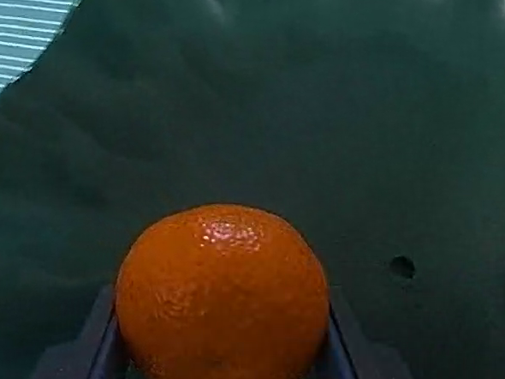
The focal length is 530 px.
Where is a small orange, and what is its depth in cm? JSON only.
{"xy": [223, 301], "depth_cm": 9.4}
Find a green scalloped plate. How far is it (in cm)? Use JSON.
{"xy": [361, 77], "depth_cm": 16.3}
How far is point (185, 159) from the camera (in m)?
0.149
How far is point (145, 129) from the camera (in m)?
0.149
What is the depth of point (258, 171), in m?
0.151
